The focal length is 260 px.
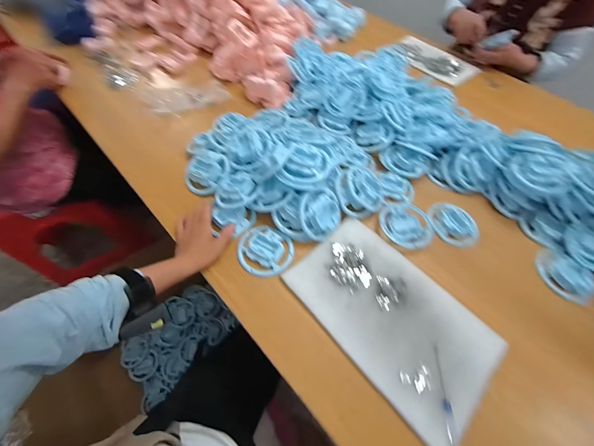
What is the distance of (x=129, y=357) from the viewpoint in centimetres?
91.4

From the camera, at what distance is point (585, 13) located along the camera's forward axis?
830 mm

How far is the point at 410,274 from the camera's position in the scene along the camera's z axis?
18.55 inches

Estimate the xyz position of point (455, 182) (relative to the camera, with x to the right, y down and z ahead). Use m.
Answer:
(0.373, -0.094, 0.599)

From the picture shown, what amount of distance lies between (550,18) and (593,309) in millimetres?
979

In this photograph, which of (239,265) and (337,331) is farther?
(239,265)

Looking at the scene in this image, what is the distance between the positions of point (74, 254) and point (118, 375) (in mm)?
581

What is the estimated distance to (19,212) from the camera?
737 millimetres

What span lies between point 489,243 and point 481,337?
13.41 inches

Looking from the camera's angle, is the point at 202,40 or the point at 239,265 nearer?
the point at 239,265

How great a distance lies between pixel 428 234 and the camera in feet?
1.690

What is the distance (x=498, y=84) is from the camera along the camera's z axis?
2.702 feet

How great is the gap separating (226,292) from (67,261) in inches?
47.37

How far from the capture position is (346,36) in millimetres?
942

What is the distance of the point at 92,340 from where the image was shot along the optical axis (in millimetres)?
319

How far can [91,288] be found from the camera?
318 millimetres

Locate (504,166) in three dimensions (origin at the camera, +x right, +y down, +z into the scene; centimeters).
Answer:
(44.8, -12.2, 55.2)

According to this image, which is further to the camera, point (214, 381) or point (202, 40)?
point (202, 40)

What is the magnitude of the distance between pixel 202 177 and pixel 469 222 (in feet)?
1.863

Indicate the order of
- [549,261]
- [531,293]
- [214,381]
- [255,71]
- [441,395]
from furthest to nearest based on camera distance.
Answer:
[255,71] → [531,293] → [549,261] → [214,381] → [441,395]

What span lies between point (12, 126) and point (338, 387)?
2.953 ft

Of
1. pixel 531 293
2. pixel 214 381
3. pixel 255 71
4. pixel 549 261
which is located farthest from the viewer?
pixel 255 71

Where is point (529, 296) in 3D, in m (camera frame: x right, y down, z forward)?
(0.512, 0.162, 0.563)
